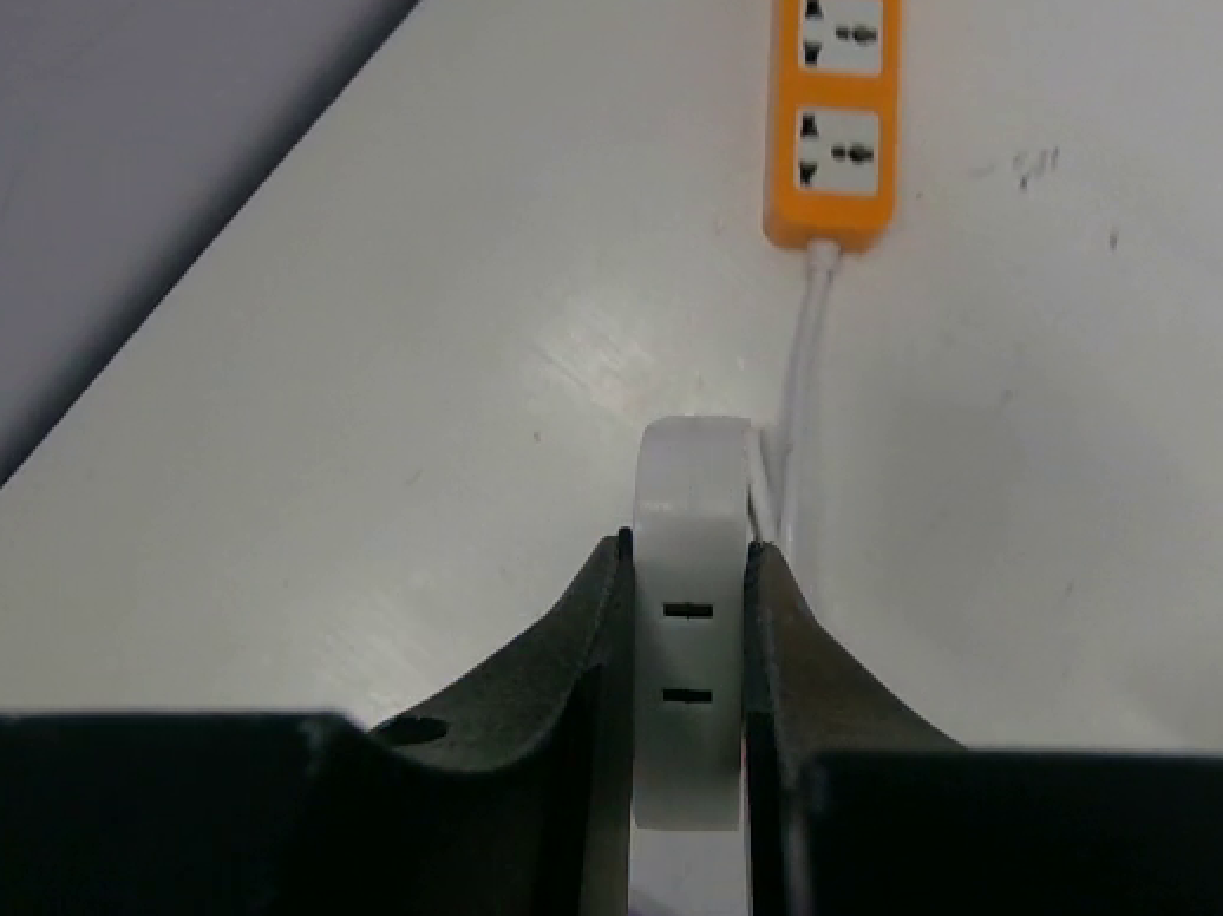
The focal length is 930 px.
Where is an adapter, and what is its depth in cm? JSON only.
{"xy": [832, 116], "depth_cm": 36.7}
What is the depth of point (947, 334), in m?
0.398
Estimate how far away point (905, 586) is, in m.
0.390
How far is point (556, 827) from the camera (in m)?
0.066
